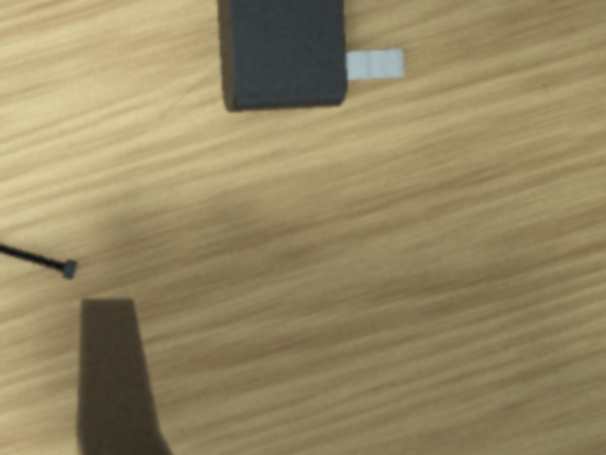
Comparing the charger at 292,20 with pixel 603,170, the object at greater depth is pixel 603,170.
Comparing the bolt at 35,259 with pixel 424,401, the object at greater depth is pixel 424,401.
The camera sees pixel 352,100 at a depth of 221 millimetres.
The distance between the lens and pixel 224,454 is 221 millimetres.
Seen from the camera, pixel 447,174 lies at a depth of 229 millimetres.
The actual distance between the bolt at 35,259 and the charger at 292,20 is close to 80 millimetres.
